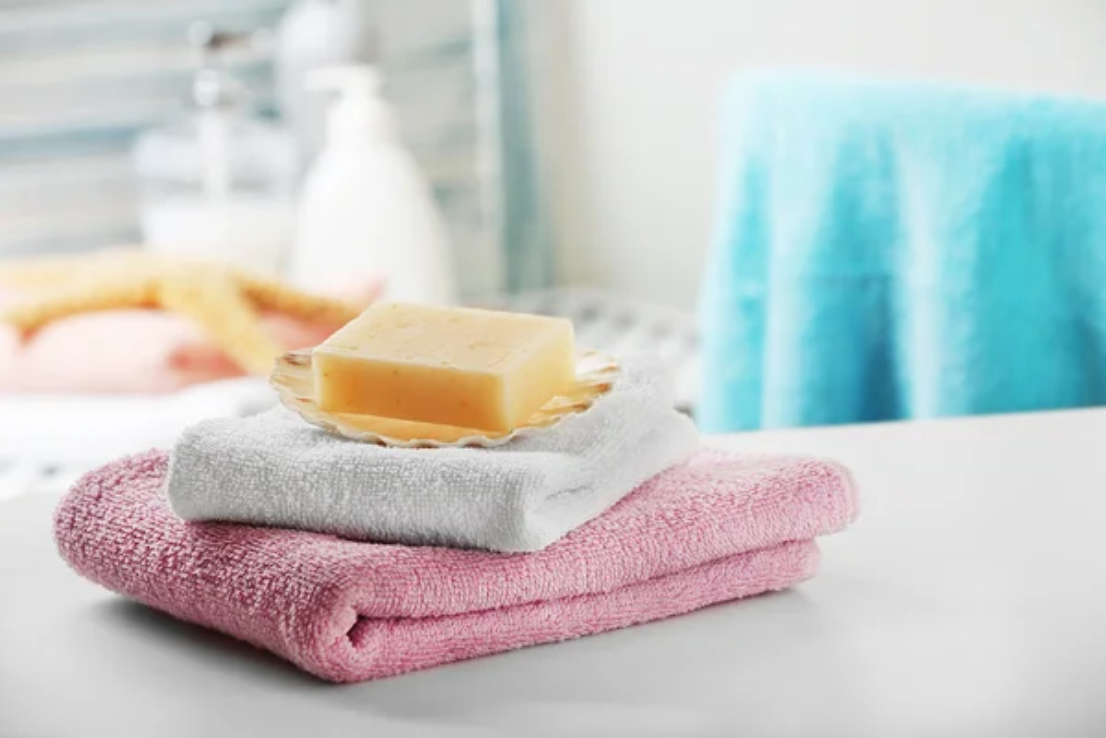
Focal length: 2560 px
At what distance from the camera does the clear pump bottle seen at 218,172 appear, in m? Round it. The clear pump bottle seen at 218,172 sits about 1.69 m away.
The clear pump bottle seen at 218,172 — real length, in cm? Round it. Looks like 16 cm.
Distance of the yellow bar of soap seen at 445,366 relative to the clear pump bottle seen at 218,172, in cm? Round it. Just about 90 cm.
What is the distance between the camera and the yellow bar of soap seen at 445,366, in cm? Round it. About 82 cm.
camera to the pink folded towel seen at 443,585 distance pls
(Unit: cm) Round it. About 77 cm.
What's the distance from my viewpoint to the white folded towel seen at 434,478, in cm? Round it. Somewhere near 79 cm.
